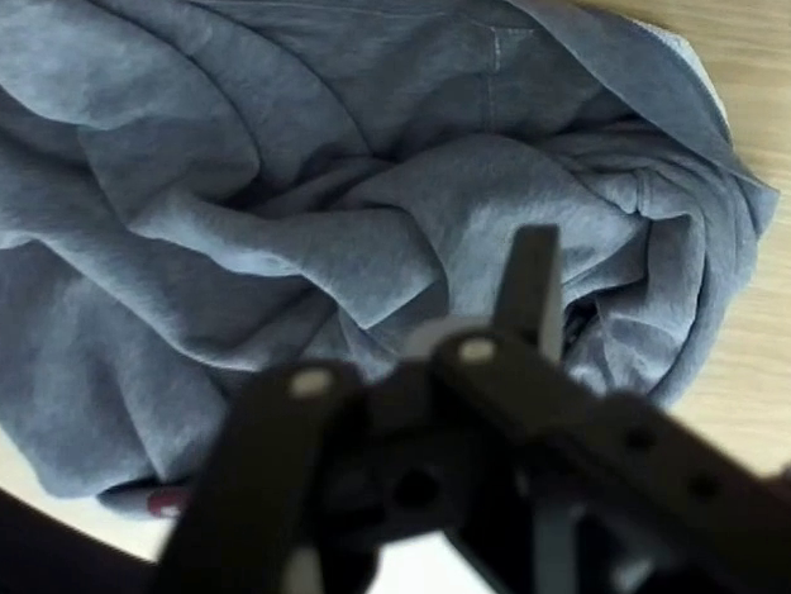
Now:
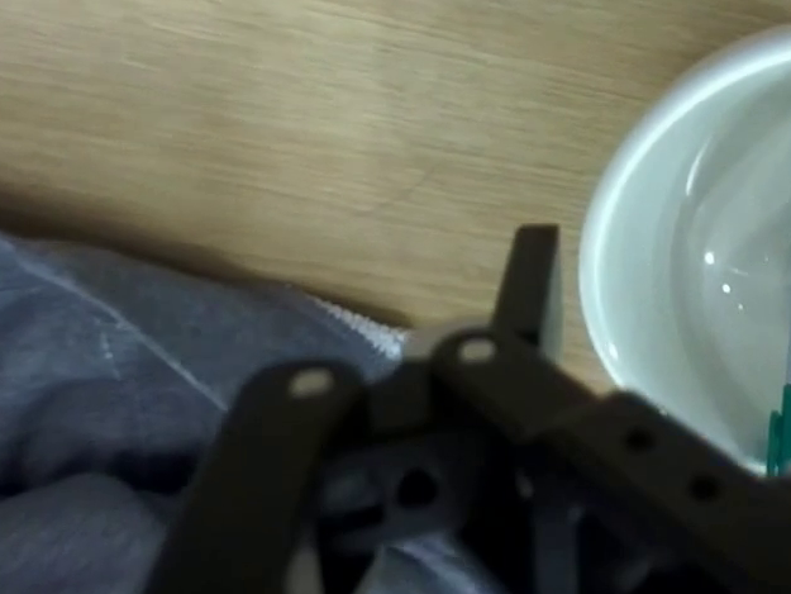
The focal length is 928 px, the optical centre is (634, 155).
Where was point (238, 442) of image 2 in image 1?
on the gripper
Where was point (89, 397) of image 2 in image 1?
[458, 91]
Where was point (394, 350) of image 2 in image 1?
[673, 44]
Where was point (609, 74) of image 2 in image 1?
out of view
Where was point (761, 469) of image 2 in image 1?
out of view
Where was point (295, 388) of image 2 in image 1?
on the gripper
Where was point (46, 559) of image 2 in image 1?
[482, 171]
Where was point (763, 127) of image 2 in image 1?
out of view
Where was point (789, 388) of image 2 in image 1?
out of view
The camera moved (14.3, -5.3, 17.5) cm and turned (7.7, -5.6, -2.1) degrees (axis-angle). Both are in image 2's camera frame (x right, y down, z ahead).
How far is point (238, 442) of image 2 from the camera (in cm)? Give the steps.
Match in image 1: it moves with the camera, so can't triangulate
Depth by eye ≈ 9.8 cm
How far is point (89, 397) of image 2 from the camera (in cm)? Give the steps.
Match in image 1: (458, 91)
Lens distortion: small
Without the rotation = (458, 91) rotated by (-7.7, 5.6, 2.1) degrees = (551, 211)
Disparity in x = 551 − 89 = 462 px
Pixels from centre = 551 − 634 = -83 px
Depth = (focal length × move right − pixels from centre × move ahead) ÷ disparity = (928 × 14.3 − (-83) × 17.5) ÷ 462 = (13270.4 − (-1452.5)) ÷ 462 = 14722.9 ÷ 462 = 31.9 cm
